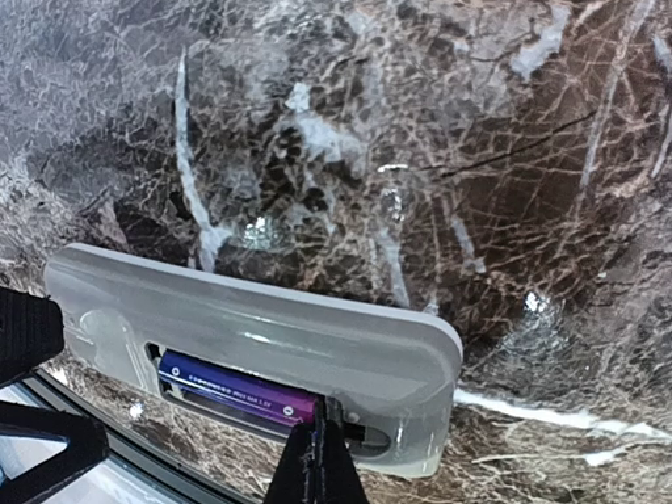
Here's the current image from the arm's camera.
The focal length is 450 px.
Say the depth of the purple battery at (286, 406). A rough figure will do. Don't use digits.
Four inches

